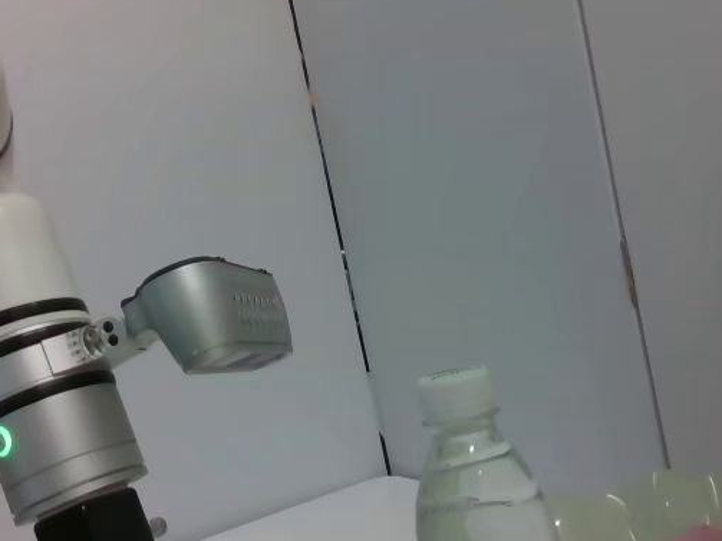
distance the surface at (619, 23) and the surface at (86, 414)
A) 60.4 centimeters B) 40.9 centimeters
B
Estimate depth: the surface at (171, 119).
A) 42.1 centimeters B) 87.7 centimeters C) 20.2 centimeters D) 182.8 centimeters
B
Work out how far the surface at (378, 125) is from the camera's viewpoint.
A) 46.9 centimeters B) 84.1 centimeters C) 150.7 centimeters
B
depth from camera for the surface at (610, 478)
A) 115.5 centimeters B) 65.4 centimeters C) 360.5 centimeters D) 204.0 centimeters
B
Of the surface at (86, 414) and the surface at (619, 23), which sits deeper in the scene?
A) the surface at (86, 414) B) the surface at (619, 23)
B
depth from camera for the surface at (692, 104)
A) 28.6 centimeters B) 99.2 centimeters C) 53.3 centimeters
C
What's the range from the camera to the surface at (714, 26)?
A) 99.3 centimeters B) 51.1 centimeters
B
